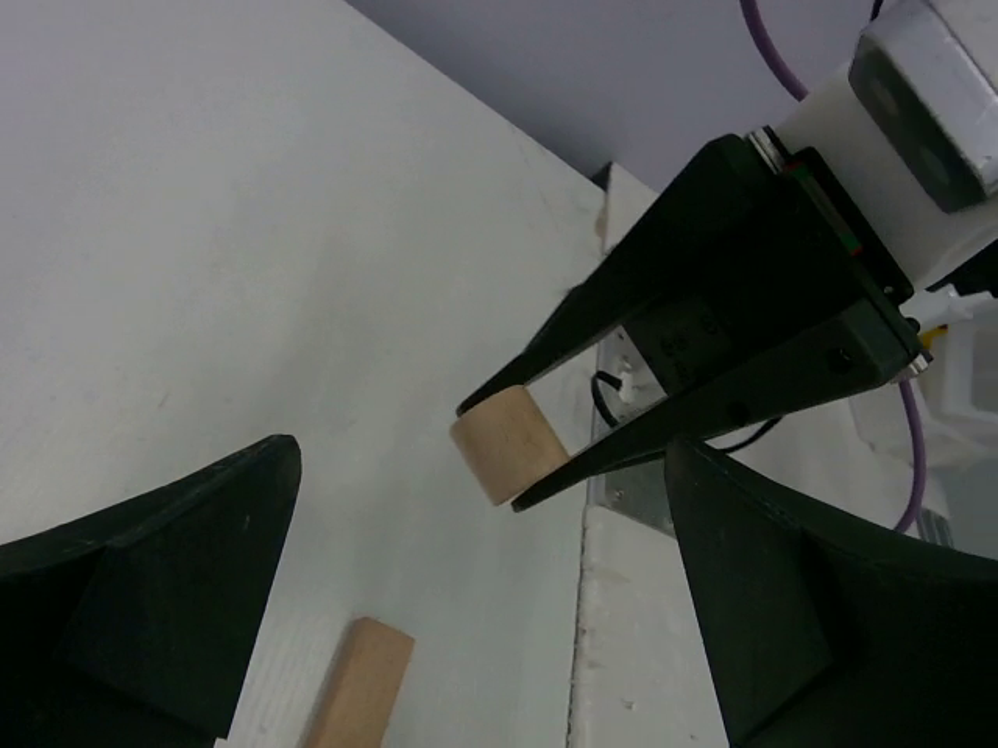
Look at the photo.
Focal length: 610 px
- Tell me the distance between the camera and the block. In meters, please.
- Approx. 0.20 m
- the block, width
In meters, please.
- Approx. 0.03 m
